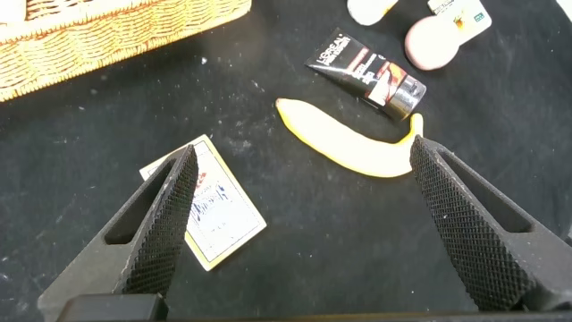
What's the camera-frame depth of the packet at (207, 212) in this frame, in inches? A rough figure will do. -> 9 in.
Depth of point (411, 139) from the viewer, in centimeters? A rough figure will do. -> 32 cm.
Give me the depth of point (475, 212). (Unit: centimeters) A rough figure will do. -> 8 cm.
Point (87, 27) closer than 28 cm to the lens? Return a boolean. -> True
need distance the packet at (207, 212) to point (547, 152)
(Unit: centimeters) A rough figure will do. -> 51 cm.
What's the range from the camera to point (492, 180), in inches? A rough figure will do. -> 15 in.
